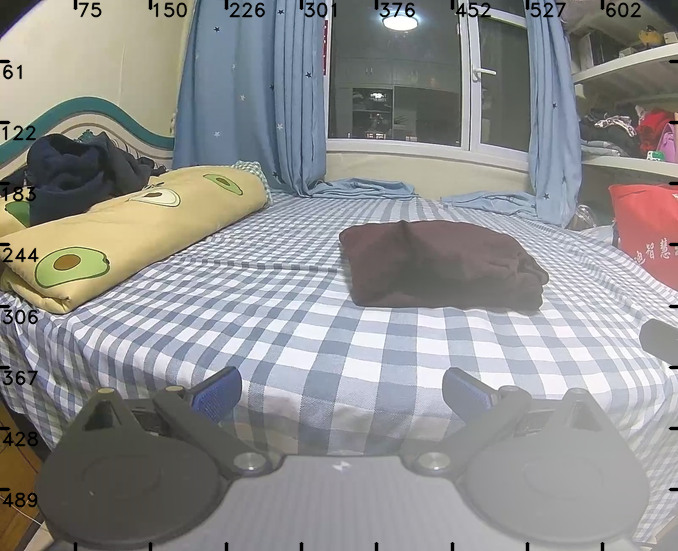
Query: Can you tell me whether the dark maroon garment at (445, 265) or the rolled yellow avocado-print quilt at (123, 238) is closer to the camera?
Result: The dark maroon garment
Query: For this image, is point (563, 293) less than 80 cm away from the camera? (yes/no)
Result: Yes
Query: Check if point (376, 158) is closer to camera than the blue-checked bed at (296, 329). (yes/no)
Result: No
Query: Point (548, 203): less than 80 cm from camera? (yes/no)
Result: No
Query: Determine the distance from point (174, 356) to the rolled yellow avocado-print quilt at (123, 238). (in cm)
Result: Roughly 33.3 cm
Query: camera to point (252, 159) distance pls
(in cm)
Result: Roughly 155.0 cm
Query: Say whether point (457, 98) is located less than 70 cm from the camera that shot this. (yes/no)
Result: No
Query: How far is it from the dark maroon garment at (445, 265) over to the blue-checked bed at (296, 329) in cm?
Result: Roughly 19.1 cm
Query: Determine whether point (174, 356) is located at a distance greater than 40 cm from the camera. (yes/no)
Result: No
